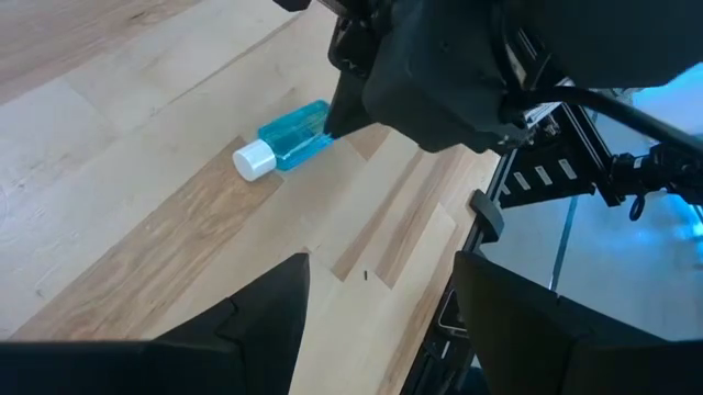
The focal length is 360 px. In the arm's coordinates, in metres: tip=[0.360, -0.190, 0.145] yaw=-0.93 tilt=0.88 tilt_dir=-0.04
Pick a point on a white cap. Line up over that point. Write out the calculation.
White cap: pixel (253, 158)
Where the gripper would land: (224, 286)
Error right in the image ≈ 0.002 m
Error up in the image ≈ 0.082 m
Image right, in the arm's axes = (cos(yaw), sin(yaw)) = (cos(-0.93), sin(-0.93)) = (0.598, -0.802)
Image up, in the arm's axes = (-sin(yaw), cos(yaw)) = (0.802, 0.598)
Move = error right × image right + error up × image up = 0.002 × (0.598, -0.802) + 0.082 × (0.802, 0.598) = (0.067, 0.047) m
Goal = tip + move = (0.360, -0.190) + (0.067, 0.047) = (0.427, -0.143) m
Distance to move = √(0.067² + 0.047²) = 0.082 m
Lined up before the move (within 0.02 m)? 0.082 ≥ 0.02, so no
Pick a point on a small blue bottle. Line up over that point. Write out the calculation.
Small blue bottle: pixel (291, 140)
Where the gripper would land: (224, 286)
Error right in the image ≈ 0.029 m
Error up in the image ≈ 0.102 m
Image right, in the arm's axes = (cos(yaw), sin(yaw)) = (cos(-0.93), sin(-0.93)) = (0.598, -0.802)
Image up, in the arm's axes = (-sin(yaw), cos(yaw)) = (0.802, 0.598)
Move = error right × image right + error up × image up = 0.029 × (0.598, -0.802) + 0.102 × (0.802, 0.598) = (0.099, 0.038) m
Goal = tip + move = (0.360, -0.190) + (0.099, 0.038) = (0.459, -0.152) m
Distance to move = √(0.099² + 0.038²) = 0.106 m
Lined up before the move (within 0.02 m)? 0.106 ≥ 0.02, so no
